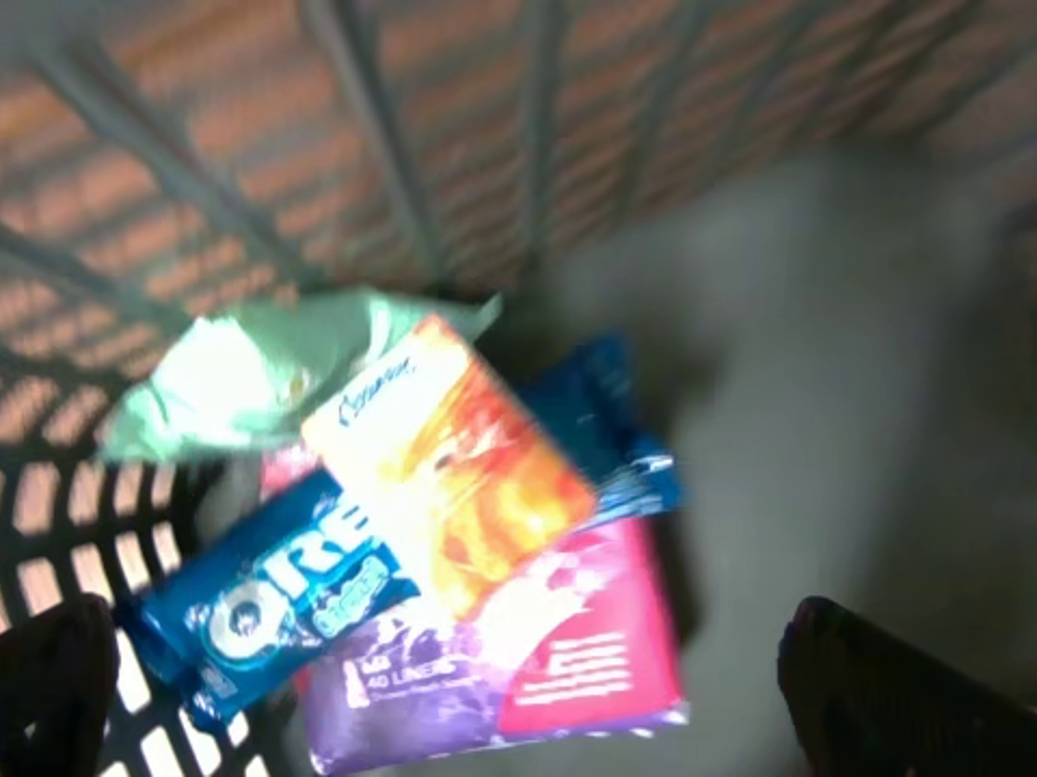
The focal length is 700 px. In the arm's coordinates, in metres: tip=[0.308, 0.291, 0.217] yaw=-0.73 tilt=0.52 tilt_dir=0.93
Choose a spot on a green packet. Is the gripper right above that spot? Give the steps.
Green packet: at (268, 357)
Where the gripper would land: (456, 536)
Offset right in the picture ≈ -0.050 m
Offset up in the picture ≈ 0.047 m
Picture right, in the arm's axes = (cos(yaw), sin(yaw)) = (cos(-0.73), sin(-0.73)) = (0.745, -0.667)
Picture up, in the arm's axes = (-sin(yaw), cos(yaw)) = (0.667, 0.745)
Move = offset right × picture right + offset up × picture up = -0.050 × (0.745, -0.667) + 0.047 × (0.667, 0.745) = (-0.006, 0.068) m
Goal = tip + move = (0.308, 0.291) + (-0.006, 0.068) = (0.302, 0.359) m
Length of the move = √((-0.006)² + 0.068²) = 0.068 m
Lined up (within 0.02 m)? 0.068 ≥ 0.02, so no
